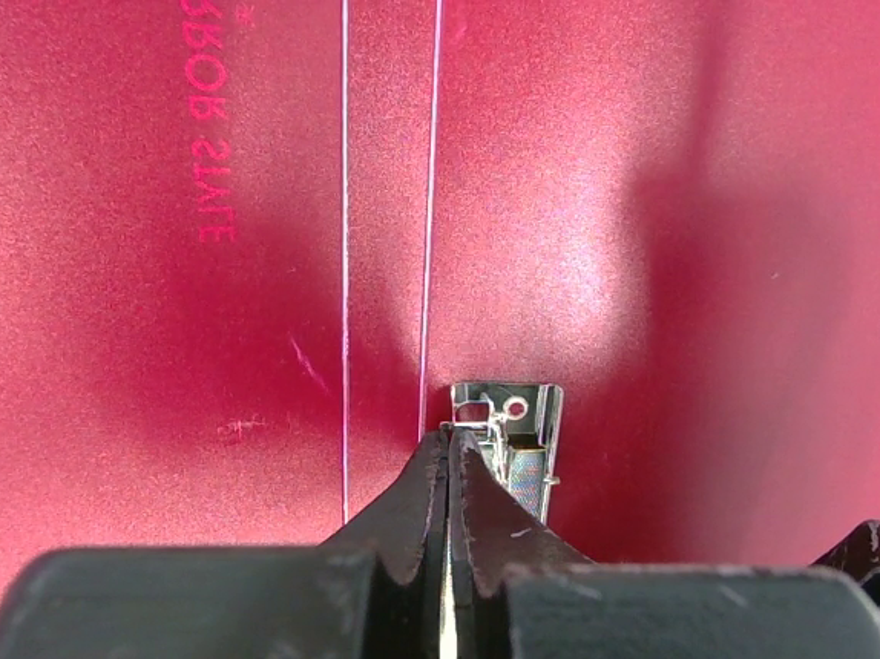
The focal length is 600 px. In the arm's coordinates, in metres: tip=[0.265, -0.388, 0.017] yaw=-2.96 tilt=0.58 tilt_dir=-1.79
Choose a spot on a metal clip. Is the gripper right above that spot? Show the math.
Metal clip: pixel (514, 417)
Going straight down, the gripper lands at: (448, 445)
Error right in the image ≈ 0.016 m
Error up in the image ≈ 0.007 m
Image right, in the arm's axes = (cos(yaw), sin(yaw)) = (cos(-2.96), sin(-2.96)) = (-0.984, -0.181)
Image up, in the arm's axes = (-sin(yaw), cos(yaw)) = (0.181, -0.984)
Move = error right × image right + error up × image up = 0.016 × (-0.984, -0.181) + 0.007 × (0.181, -0.984) = (-0.014, -0.010) m
New position = tip + move = (0.265, -0.388) + (-0.014, -0.010) = (0.251, -0.398) m
Distance to move = √((-0.014)² + (-0.010)²) = 0.017 m
Lined up (within 0.02 m)? 0.017 < 0.02, so yes
